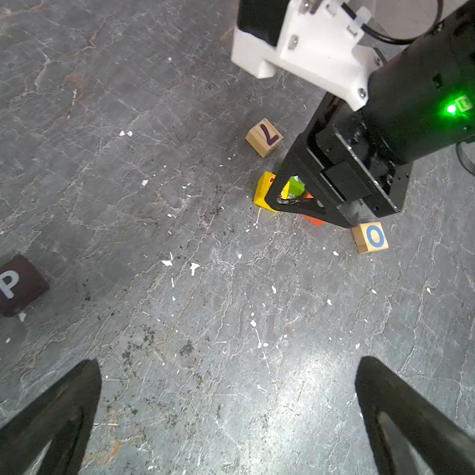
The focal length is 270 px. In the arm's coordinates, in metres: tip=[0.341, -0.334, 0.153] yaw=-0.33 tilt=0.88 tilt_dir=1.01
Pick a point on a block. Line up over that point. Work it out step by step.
Block: at (265, 137)
Spot straight below the gripper: (185, 355)
Gap right in the image ≈ 0.075 m
Gap up in the image ≈ 0.206 m
Image right, in the arm's axes = (cos(yaw), sin(yaw)) = (cos(-0.33), sin(-0.33)) = (0.946, -0.324)
Image up, in the arm's axes = (-sin(yaw), cos(yaw)) = (0.324, 0.946)
Move = gap right · image right + gap up · image up = 0.075 · (0.946, -0.324) + 0.206 · (0.324, 0.946) = (0.138, 0.171) m
Target = tip + move = (0.341, -0.334) + (0.138, 0.171) = (0.479, -0.163) m
Distance to move = √(0.138² + 0.171²) = 0.220 m
Already lined up (within 0.02 m)? 0.220 ≥ 0.02, so no
